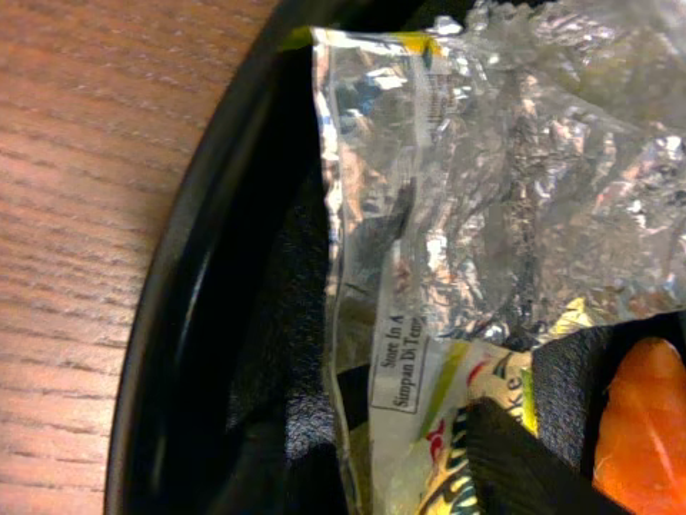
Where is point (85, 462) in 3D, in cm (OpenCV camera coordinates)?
(-5.3, 4.3, 10.0)

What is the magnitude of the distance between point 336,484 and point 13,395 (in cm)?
6.8

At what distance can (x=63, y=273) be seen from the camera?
0.092 meters

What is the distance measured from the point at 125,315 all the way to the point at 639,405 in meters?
0.109

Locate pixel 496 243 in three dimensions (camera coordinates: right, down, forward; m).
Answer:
(0.025, -0.002, 0.073)

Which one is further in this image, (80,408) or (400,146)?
(80,408)

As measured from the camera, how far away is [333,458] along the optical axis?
0.103 meters

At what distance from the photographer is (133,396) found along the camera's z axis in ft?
0.255

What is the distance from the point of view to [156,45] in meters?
0.087

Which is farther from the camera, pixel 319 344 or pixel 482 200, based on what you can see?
pixel 319 344

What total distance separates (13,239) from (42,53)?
34 mm

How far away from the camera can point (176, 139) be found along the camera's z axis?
0.090 metres

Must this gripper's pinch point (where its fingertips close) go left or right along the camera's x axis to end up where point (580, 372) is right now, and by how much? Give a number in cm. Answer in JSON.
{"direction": "right", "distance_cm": 5.0}

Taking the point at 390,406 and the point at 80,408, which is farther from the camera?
the point at 80,408

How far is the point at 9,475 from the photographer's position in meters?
0.098

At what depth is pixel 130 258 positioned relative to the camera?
0.093 meters

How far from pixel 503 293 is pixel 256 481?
4.9 cm

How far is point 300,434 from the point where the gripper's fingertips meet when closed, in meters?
0.017

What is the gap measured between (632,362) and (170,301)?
97 millimetres

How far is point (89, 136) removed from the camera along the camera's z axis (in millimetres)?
89

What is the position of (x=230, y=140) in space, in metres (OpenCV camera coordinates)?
(-0.018, -0.019, 0.077)

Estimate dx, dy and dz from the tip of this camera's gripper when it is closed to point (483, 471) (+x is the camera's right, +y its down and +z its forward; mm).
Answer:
(18, 3, -17)

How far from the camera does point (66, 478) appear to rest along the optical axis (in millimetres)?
100

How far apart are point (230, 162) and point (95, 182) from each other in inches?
1.22
